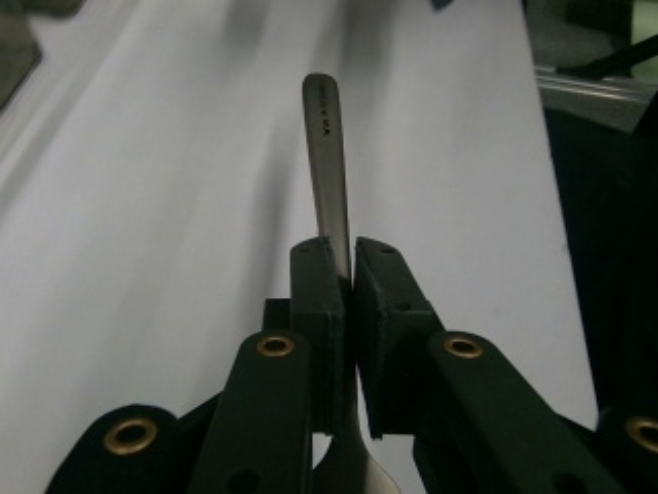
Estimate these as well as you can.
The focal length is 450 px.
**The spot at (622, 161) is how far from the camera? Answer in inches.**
12.9

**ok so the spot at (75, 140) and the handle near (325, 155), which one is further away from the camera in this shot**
spot at (75, 140)

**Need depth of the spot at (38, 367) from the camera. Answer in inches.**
5.8

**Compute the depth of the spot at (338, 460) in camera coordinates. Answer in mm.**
87

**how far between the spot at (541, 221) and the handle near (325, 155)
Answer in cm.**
11.3

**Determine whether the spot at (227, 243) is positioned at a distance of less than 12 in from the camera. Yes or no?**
yes

